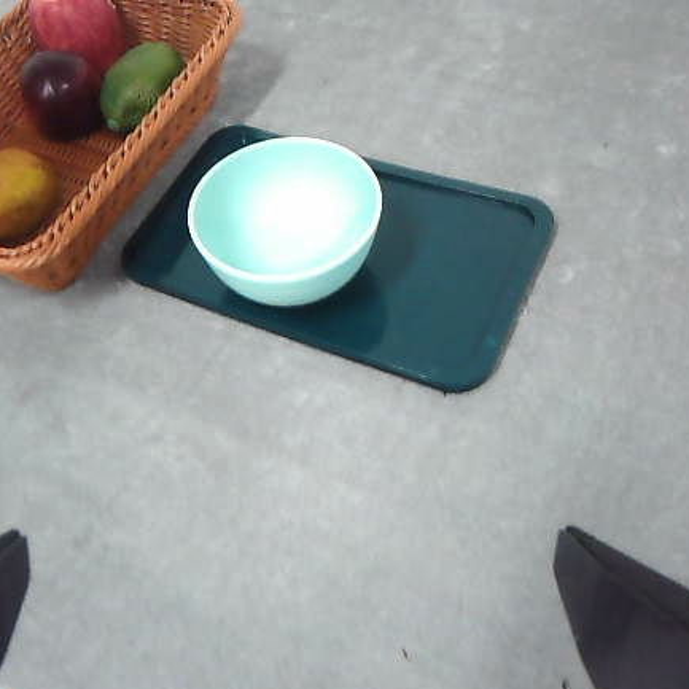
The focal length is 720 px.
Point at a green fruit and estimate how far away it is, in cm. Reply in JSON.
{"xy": [139, 78], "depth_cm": 51.8}
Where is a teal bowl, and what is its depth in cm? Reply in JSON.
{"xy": [284, 215], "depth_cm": 48.9}
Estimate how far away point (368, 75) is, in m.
0.589
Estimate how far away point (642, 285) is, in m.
0.450
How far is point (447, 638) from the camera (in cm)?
35.2
